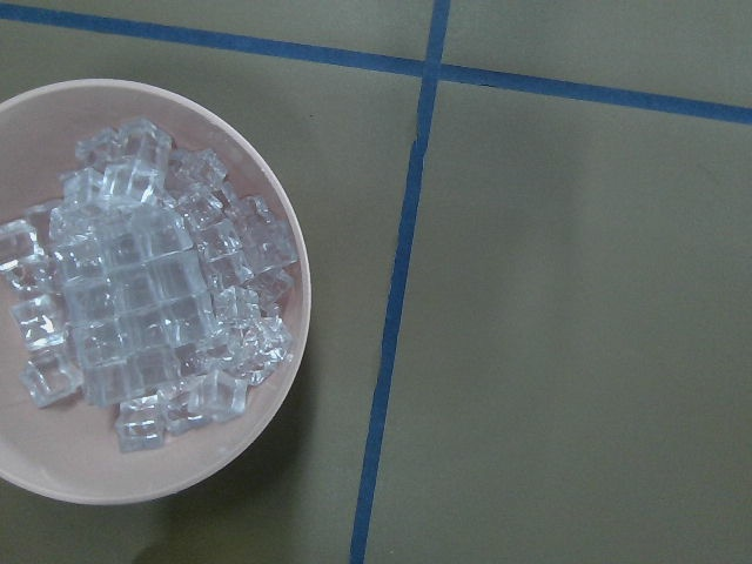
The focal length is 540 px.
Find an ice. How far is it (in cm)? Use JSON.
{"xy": [51, 376], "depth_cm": 31.0}
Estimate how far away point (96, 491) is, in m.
0.267
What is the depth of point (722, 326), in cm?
34.6
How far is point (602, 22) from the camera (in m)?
0.341
